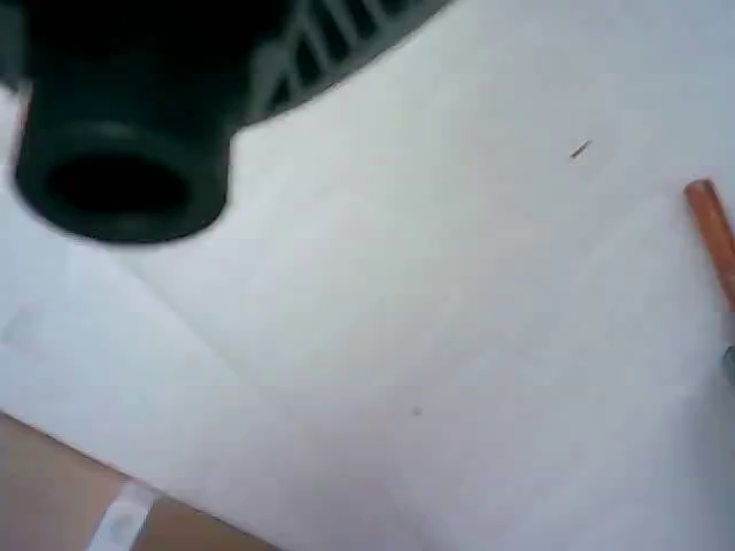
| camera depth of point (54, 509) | 290 mm |
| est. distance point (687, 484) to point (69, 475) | 381 mm |
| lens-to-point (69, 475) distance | 295 mm |
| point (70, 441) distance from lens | 301 mm |
